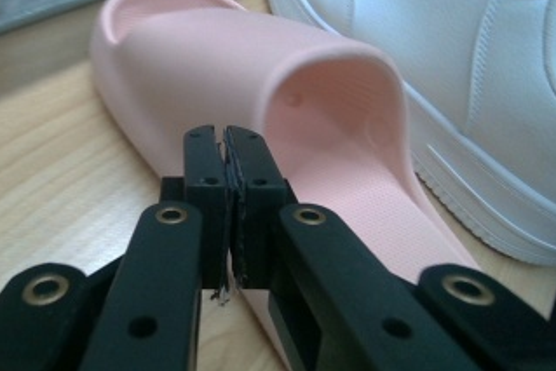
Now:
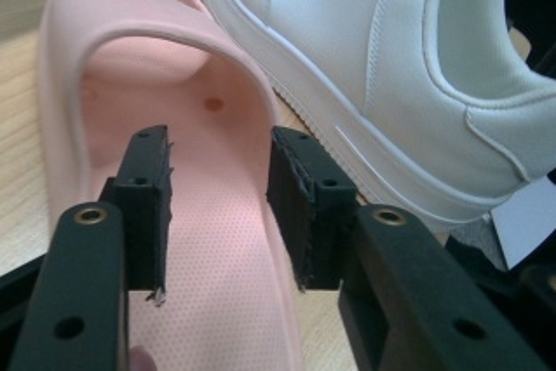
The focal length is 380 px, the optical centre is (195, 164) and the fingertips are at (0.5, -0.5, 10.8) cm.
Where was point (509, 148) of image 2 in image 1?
out of view
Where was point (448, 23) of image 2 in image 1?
out of view
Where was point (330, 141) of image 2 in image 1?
[420, 161]
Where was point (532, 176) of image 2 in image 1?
out of view
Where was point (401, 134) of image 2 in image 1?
[513, 156]
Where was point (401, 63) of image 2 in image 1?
[516, 78]
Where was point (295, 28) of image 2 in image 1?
[381, 42]
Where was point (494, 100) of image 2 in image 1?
out of view
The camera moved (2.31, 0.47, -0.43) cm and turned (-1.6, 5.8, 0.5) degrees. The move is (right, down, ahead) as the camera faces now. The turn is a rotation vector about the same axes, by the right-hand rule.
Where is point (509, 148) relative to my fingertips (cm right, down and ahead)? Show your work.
In image 1: out of view, so can't triangulate
Depth by eye ≈ 16.1 cm
Right of the camera ≈ 13.5 cm
Down from the camera ≈ -0.6 cm
From the fingertips = (right, down, depth) - fingertips = (13.5, -0.6, 16.1) - (0.5, -0.5, 10.8) = (13.0, -0.1, 5.3) cm
If I closed now, would that point be between the fingertips? no
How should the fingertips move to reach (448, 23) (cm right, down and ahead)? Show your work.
In image 1: out of view, so can't triangulate
Depth by eye ≈ 17.7 cm
Right of the camera ≈ 12.0 cm
Down from the camera ≈ -6.6 cm
From the fingertips = (right, down, depth) - fingertips = (12.0, -6.6, 17.7) - (0.5, -0.5, 10.8) = (11.5, -6.1, 6.9) cm
If I closed now, would that point be between the fingertips? no
